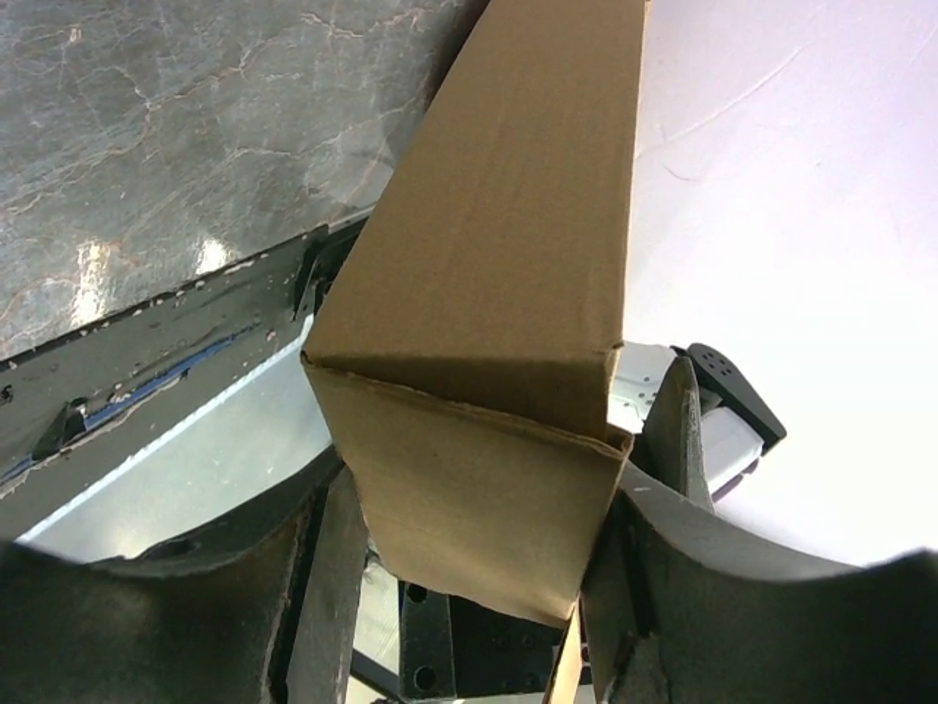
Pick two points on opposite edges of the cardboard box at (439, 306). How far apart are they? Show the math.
Actual span ~ 5.0 cm
Opposite edges: (324, 303), (622, 313)
Span in pixels = sqrt((622 - 324)**2 + (313 - 303)**2) = 298 px
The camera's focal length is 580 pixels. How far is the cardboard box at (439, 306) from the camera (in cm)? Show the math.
Depth = focal length * actual span / span in pixels = 580 * 5.0 / 298 = 9.7 cm
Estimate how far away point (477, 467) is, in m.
0.101
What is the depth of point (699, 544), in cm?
6.8
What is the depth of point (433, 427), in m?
0.096
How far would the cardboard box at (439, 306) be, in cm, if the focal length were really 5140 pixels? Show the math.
Depth = focal length * actual span / span in pixels = 5140 * 5.0 / 298 = 86.2 cm
